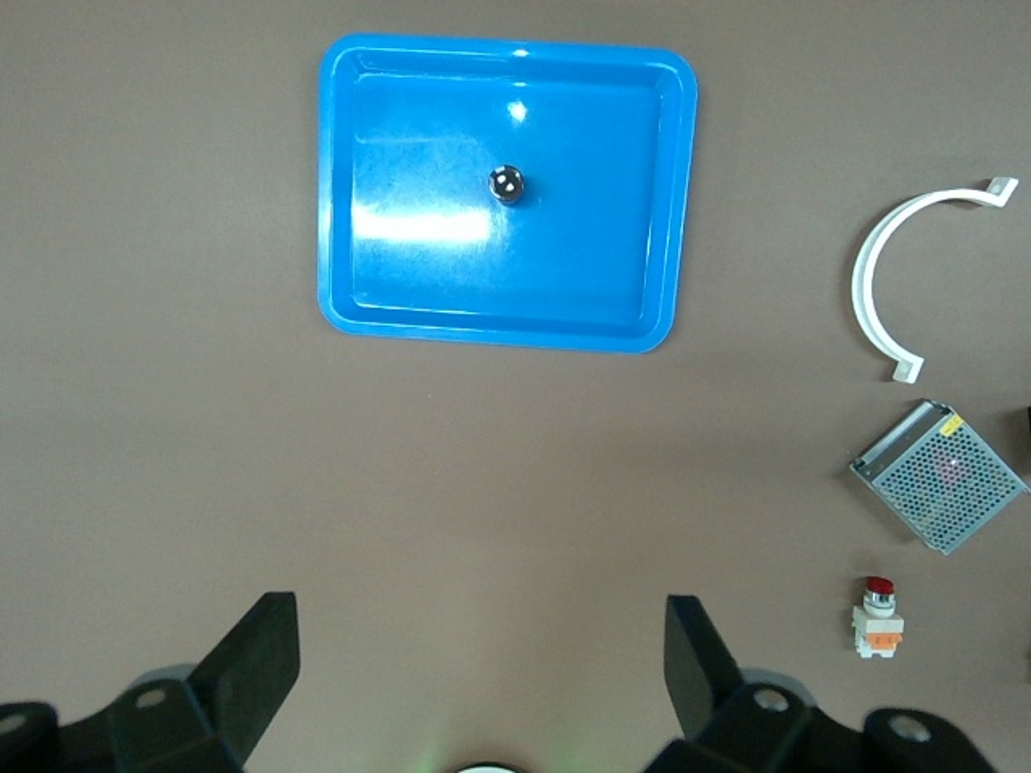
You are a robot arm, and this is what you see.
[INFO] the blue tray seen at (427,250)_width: 33.1 centimeters
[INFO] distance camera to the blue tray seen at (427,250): 60.0 centimeters
